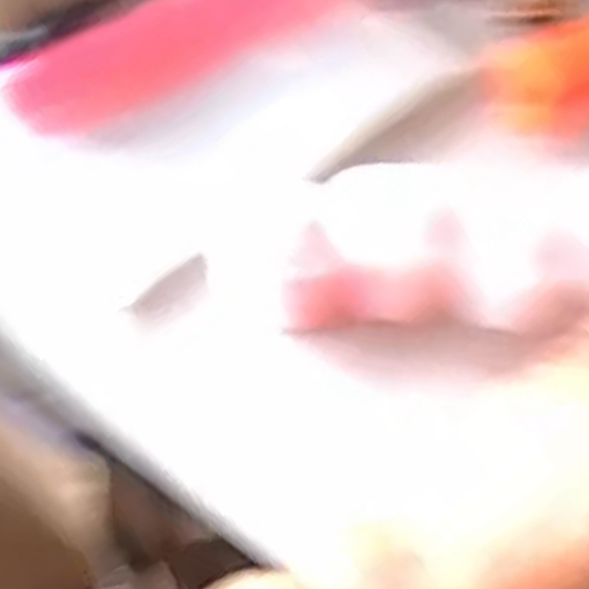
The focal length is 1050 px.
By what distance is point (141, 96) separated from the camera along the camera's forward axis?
0.415 m

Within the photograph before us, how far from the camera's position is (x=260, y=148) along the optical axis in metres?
0.402

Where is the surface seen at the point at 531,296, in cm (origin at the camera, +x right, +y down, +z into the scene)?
(7.5, 0.1, 33.1)

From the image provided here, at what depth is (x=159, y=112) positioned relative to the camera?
41.4 centimetres

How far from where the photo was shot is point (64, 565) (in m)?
0.530

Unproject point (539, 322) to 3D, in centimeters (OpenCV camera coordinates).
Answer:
(7.8, 0.9, 33.5)

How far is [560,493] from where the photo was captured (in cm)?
25.8

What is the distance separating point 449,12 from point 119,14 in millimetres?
139

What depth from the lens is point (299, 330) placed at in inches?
13.96

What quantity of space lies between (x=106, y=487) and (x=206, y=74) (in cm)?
22.6

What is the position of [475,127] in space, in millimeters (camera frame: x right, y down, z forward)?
(66, -61, 384)

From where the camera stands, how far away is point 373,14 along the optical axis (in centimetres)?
44.5

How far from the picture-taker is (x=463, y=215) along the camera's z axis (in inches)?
12.84

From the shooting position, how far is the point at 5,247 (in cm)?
40.4
